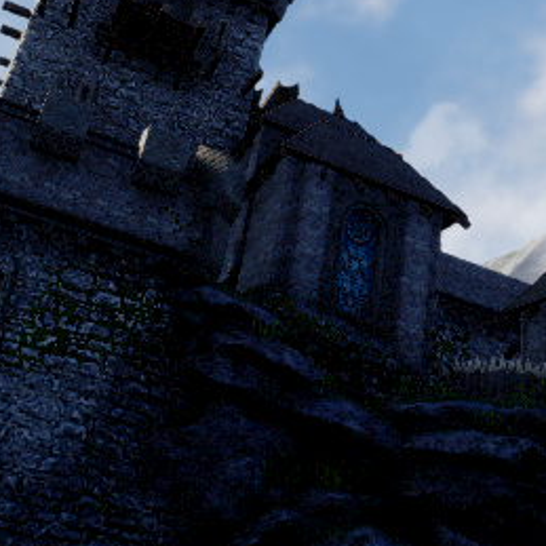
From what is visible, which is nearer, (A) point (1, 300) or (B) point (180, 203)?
(A) point (1, 300)

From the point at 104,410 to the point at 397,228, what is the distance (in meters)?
11.5

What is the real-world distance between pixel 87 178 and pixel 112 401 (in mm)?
6287

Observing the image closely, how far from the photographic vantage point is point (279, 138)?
26.0 metres

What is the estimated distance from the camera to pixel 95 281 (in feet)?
60.0

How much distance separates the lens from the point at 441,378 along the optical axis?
2187 centimetres

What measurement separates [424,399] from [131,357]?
7.75 metres

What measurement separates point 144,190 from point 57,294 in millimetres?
3933

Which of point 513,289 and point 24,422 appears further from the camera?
point 513,289

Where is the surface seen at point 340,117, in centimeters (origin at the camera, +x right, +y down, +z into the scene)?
(283, -686, 2976)

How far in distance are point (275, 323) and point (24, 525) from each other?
8202mm

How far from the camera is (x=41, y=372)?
17.0 metres

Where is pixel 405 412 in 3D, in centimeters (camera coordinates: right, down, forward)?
(331, 354, 1774)

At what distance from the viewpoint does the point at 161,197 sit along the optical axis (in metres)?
19.5

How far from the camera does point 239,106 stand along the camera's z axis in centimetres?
2912

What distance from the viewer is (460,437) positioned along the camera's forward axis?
16.3 m

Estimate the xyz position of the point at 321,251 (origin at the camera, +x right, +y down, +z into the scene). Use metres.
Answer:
(1.43, -0.68, 21.34)

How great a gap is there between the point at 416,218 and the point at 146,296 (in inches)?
389

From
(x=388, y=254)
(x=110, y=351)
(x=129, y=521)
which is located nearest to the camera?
(x=129, y=521)

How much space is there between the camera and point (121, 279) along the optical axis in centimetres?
1863

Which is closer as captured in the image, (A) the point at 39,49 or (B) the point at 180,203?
(B) the point at 180,203

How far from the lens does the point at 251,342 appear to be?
17.8 meters

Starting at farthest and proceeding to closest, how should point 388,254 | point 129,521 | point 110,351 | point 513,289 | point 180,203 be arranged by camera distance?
1. point 513,289
2. point 388,254
3. point 180,203
4. point 110,351
5. point 129,521
